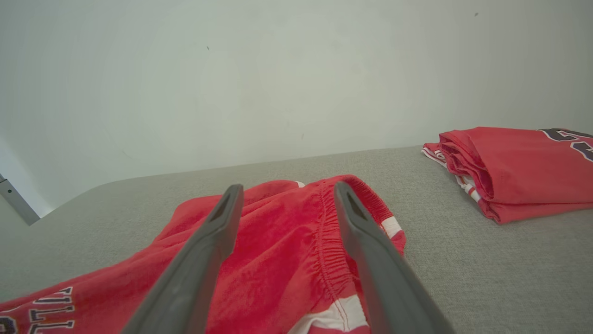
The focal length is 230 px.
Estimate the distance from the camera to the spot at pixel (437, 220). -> 0.229 m
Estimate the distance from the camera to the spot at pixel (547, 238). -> 0.188 m
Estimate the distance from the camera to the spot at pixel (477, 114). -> 0.504 m
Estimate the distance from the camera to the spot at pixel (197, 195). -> 0.370 m
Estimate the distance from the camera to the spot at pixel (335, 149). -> 0.597 m
